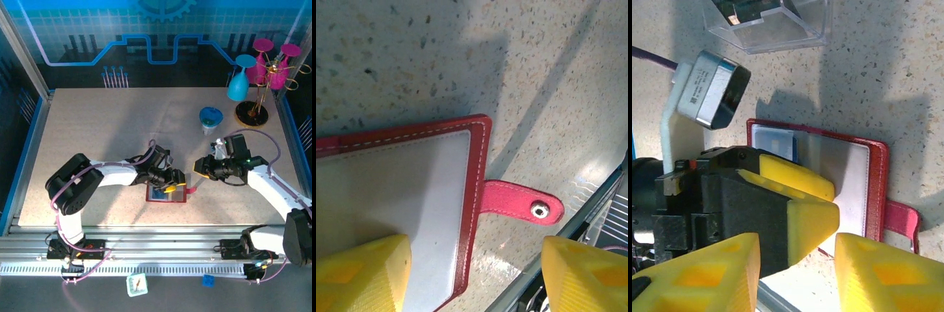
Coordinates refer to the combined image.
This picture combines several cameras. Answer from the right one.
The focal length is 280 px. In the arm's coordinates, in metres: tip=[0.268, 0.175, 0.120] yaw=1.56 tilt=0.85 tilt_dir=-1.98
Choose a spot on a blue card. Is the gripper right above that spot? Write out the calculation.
Blue card: pixel (775, 143)
Spot straight below the gripper: (929, 178)
Offset right in the image ≈ -0.129 m
Offset up in the image ≈ 0.009 m
Image right, in the arm's axes = (cos(yaw), sin(yaw)) = (cos(1.56), sin(1.56)) = (0.011, 1.000)
Image up, in the arm's axes = (-sin(yaw), cos(yaw)) = (-1.000, 0.011)
Move = offset right × image right + offset up × image up = -0.129 × (0.011, 1.000) + 0.009 × (-1.000, 0.011) = (-0.010, -0.129) m
New position = tip + move = (0.268, 0.175) + (-0.010, -0.129) = (0.258, 0.046) m
Distance to move = √((-0.010)² + (-0.129)²) = 0.129 m
Lined up (within 0.02 m)? 0.129 ≥ 0.02, so no
